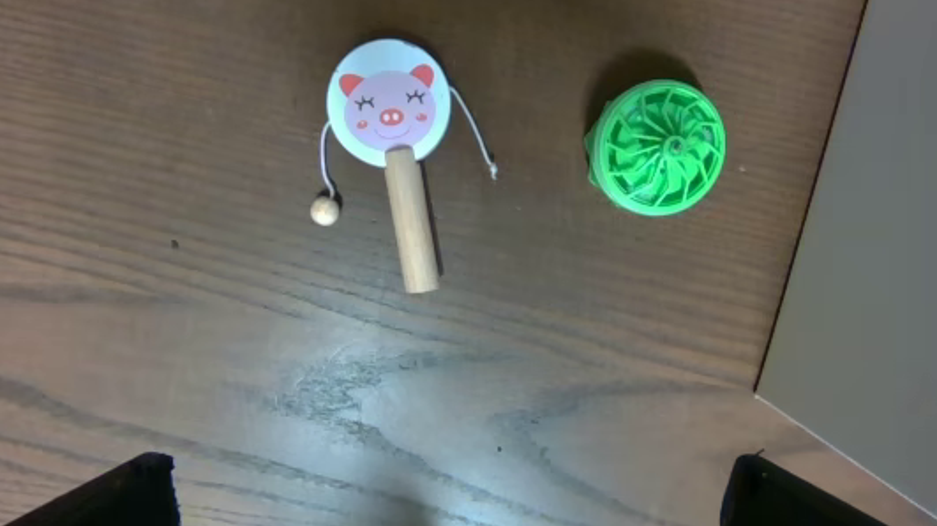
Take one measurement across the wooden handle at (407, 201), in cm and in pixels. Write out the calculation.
True size ≈ 5.9 cm
Edge pixels: (399, 148), (423, 292)
Size in pixels = √((423 − 399)² + (292 − 148)²) = 146 px
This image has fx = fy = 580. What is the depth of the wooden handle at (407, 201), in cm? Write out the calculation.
Distance from the camera = focal length × true size ÷ size in pixels = 580 × 5.9 ÷ 146 = 23.4 cm
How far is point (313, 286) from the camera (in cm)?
25.3
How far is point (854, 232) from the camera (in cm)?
22.2
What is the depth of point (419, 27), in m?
0.234
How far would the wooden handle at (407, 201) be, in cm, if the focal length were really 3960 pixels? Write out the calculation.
Distance from the camera = focal length × true size ÷ size in pixels = 3960 × 5.9 ÷ 146 = 160.0 cm
